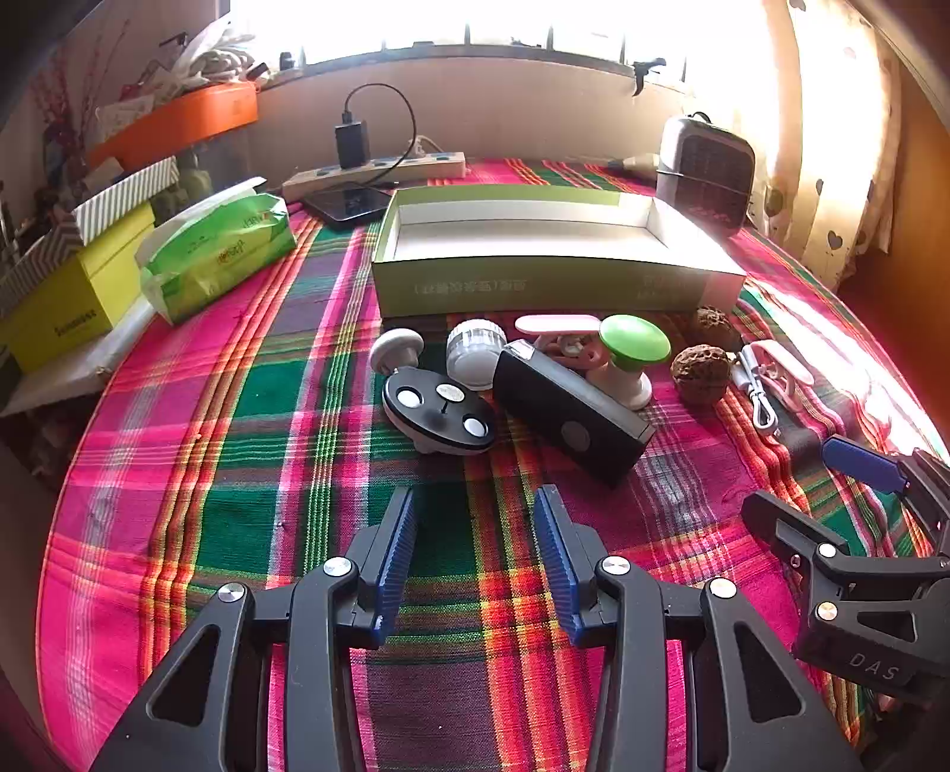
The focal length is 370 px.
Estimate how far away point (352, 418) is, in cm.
15.5
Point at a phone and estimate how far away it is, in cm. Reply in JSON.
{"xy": [344, 207], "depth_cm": 31.9}
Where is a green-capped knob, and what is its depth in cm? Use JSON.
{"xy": [635, 341], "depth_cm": 14.4}
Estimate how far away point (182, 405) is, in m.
0.160
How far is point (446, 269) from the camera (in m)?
0.179
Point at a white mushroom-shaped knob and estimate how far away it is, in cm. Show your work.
Pixel: (393, 350)
Edges: (369, 359), (422, 341)
Size in the image = sqrt((422 - 369)^2 + (359 - 341)^2) = 56 px
Physical size: about 2.4 cm
Distance from the camera = focal length * physical size / size in the image = 370 * 2.4 / 56 = 15.9 cm
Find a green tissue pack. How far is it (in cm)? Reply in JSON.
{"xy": [245, 234], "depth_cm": 22.8}
